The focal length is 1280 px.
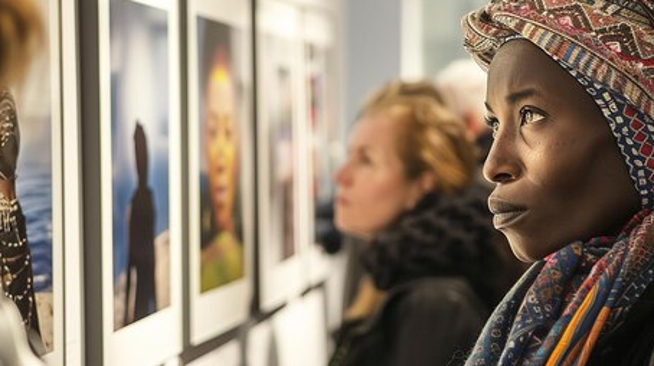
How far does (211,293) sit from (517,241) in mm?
1517

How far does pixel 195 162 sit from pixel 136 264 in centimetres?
56

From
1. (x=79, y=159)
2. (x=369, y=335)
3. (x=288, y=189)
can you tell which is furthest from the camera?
(x=288, y=189)

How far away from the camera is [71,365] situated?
2420 mm

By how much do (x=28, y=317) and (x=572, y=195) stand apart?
3.02ft

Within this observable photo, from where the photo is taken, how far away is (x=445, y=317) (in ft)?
10.3

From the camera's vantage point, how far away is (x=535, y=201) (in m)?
2.05

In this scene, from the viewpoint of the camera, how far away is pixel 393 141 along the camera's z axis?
12.7 ft

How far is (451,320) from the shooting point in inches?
124

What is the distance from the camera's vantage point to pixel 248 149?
13.0ft

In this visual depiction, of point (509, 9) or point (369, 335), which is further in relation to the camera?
point (369, 335)

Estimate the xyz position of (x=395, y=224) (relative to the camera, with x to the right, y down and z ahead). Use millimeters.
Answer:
(202, 121, 3781)

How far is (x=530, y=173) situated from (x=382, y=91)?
2.05 metres

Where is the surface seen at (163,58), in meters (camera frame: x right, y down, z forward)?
(-0.39, -0.29, 3.02)

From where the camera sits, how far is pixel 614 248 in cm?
198

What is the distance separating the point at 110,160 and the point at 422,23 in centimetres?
593

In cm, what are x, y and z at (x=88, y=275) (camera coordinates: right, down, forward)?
(-47, 18, 253)

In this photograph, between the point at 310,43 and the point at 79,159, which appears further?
the point at 310,43

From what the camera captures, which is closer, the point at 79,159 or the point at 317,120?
the point at 79,159

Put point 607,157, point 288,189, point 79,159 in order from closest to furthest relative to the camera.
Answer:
point 607,157, point 79,159, point 288,189

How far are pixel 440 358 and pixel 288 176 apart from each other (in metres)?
1.61

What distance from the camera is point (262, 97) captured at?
4096 mm

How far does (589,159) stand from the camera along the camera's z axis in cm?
202
